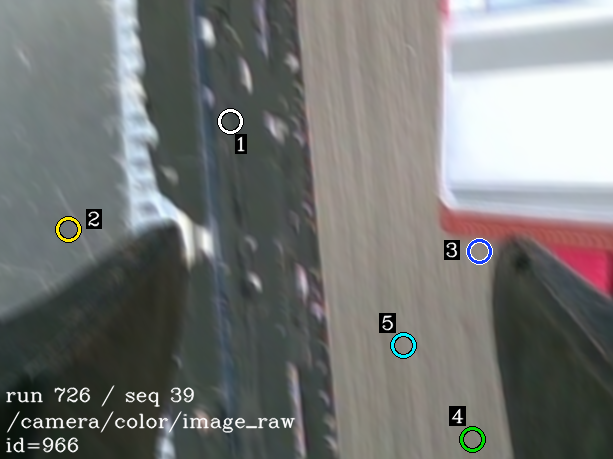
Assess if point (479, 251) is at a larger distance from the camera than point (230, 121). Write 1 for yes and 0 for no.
0
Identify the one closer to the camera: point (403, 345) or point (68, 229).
point (403, 345)
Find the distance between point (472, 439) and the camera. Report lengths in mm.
308
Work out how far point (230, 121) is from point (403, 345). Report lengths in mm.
129
